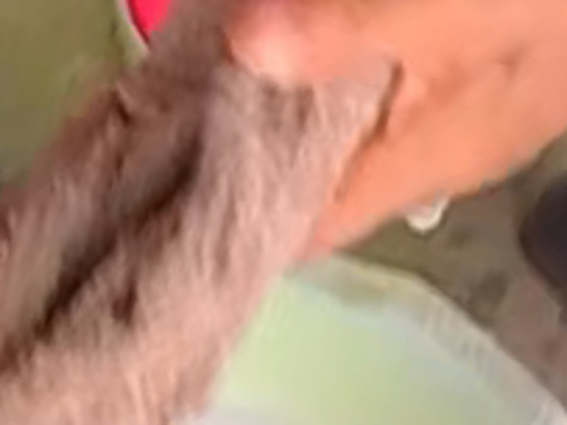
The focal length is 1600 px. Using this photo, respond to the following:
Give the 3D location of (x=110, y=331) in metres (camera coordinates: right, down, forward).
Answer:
(-0.034, 0.023, 0.316)

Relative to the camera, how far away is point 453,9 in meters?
0.362

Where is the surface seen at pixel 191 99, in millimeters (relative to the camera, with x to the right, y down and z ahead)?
(-21, -26, 367)

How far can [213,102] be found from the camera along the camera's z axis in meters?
0.351

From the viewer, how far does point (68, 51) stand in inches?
43.23

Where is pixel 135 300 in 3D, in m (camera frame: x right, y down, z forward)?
(-0.029, 0.017, 0.316)

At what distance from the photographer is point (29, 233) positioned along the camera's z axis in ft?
1.130

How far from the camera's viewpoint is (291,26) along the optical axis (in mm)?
350

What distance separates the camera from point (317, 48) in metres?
0.352

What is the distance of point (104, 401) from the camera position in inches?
12.48

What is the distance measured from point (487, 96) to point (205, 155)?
7.3 cm

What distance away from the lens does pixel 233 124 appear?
34.7 cm

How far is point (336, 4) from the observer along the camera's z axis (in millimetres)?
354
